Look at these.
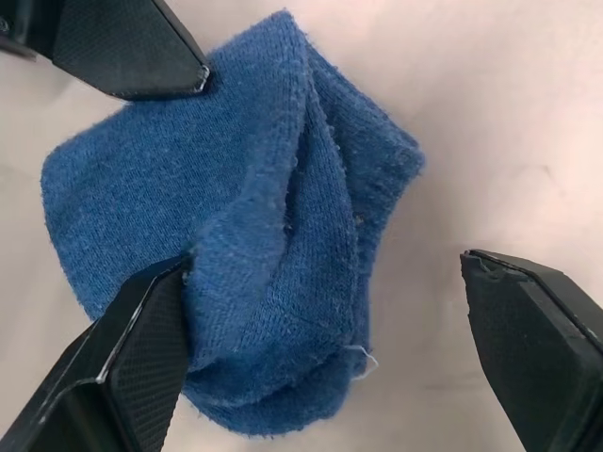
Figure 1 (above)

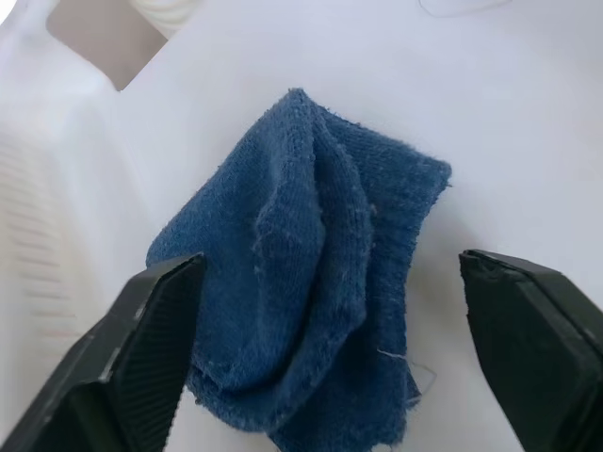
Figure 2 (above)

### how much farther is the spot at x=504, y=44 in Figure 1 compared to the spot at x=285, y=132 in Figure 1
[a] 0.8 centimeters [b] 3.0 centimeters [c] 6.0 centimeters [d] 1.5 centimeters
b

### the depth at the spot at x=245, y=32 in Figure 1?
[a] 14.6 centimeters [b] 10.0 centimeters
b

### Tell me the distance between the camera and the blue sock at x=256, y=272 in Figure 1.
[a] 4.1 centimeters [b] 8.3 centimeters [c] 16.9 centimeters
b

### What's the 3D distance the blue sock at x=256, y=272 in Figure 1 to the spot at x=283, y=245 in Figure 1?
0.9 centimeters

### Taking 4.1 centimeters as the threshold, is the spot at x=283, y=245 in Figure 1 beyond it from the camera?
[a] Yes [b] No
a

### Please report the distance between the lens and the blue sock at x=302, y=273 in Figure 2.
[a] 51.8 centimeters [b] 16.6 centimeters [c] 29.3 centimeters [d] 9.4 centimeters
d

